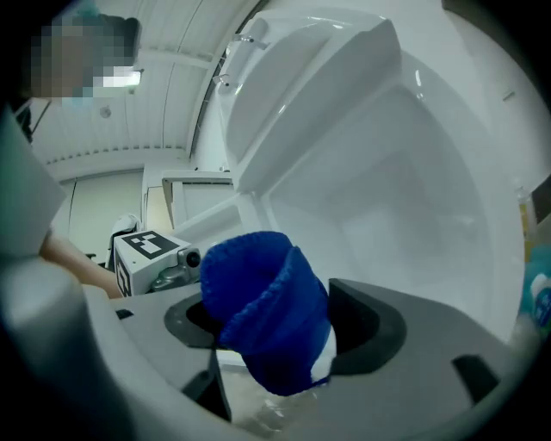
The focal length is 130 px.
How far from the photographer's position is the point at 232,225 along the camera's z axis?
0.868 ft

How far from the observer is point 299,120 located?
119 millimetres

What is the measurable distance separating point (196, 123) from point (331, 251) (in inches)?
118.03

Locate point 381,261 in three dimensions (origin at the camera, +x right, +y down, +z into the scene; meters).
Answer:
(0.225, 0.096, 0.231)

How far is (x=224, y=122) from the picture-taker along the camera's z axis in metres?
0.257

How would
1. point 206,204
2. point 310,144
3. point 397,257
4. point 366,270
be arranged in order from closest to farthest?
1. point 310,144
2. point 397,257
3. point 366,270
4. point 206,204

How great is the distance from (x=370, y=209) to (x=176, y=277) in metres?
0.331

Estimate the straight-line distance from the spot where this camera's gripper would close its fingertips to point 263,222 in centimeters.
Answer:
12.5

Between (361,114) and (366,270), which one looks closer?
(361,114)

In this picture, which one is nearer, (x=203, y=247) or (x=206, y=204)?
(x=203, y=247)

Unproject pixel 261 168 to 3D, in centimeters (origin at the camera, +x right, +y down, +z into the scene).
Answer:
(-2.5, -7.3, 18.5)

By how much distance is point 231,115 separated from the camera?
5.29 inches

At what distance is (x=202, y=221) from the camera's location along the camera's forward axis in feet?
0.829

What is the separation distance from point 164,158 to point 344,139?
3.232 meters

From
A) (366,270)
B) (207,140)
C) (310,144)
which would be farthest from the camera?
(207,140)

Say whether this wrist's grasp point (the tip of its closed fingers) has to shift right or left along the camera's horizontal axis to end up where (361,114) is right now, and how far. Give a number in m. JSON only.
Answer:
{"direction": "right", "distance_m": 0.091}

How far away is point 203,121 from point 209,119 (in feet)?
1.267

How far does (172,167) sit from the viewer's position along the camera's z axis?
208.1 centimetres

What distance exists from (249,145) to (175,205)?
1.920 feet

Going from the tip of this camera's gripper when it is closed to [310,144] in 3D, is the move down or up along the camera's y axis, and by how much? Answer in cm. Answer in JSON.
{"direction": "up", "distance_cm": 14.1}

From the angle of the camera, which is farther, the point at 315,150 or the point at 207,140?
the point at 207,140

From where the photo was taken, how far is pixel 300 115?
0.375 ft

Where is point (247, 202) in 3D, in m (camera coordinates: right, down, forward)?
(-0.055, -0.026, 0.230)

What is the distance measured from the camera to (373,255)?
245mm

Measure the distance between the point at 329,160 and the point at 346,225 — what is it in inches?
6.96

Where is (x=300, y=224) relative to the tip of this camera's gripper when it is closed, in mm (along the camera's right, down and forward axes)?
(50, -40, 133)

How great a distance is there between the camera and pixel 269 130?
0.422 ft
